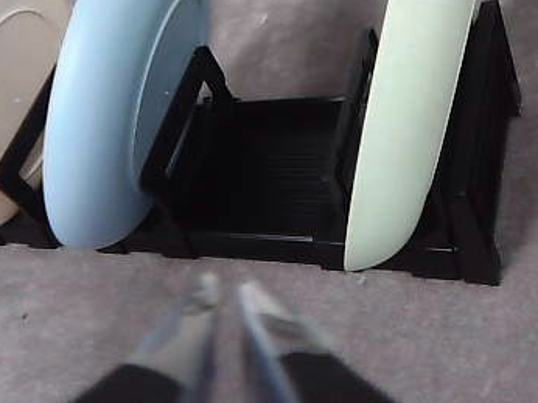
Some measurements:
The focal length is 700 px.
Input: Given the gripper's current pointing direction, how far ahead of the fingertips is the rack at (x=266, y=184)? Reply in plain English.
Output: 0.296 m from the fingertips.
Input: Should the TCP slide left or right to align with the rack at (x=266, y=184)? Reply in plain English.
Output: Right, as far as I can tell.
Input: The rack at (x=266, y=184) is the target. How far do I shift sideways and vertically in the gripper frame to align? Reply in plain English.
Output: The gripper should go 0.024 m right and 0.101 m down.
